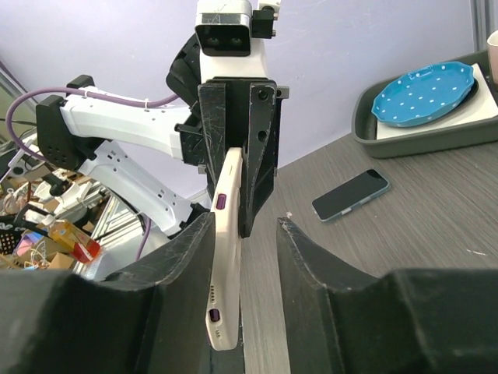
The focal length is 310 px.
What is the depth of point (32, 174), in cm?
85.2
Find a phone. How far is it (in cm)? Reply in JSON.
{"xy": [360, 190], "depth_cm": 60.5}
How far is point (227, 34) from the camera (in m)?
0.230
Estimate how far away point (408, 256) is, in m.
0.462
